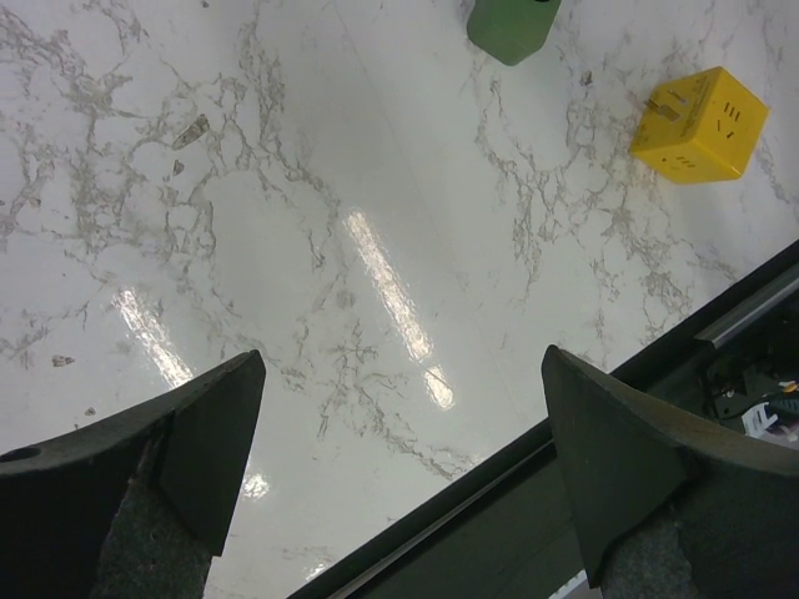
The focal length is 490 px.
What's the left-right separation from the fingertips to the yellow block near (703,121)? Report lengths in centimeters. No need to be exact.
21 centimeters right or so.

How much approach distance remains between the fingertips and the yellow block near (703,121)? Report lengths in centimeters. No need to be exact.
Approximately 23 centimeters.

